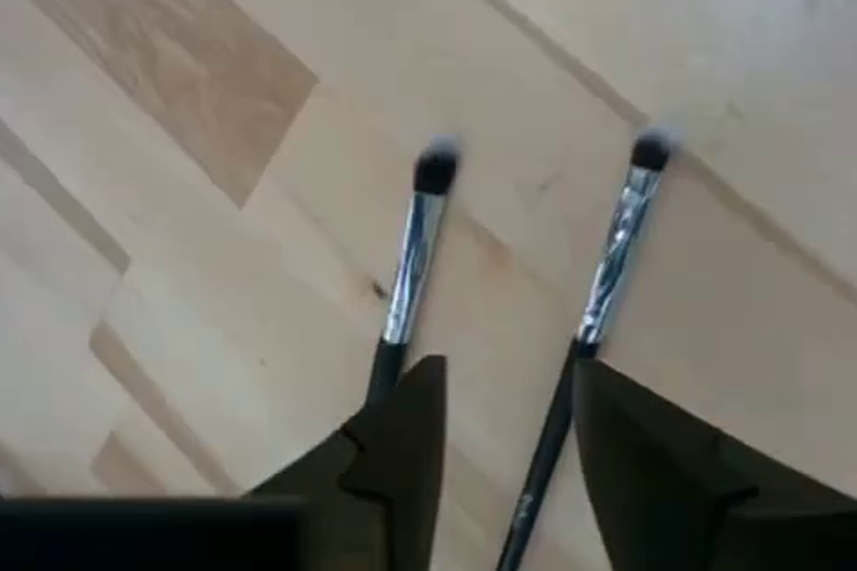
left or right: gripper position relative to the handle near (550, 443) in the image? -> left
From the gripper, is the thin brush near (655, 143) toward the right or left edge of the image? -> right
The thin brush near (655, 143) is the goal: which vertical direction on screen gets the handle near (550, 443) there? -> up
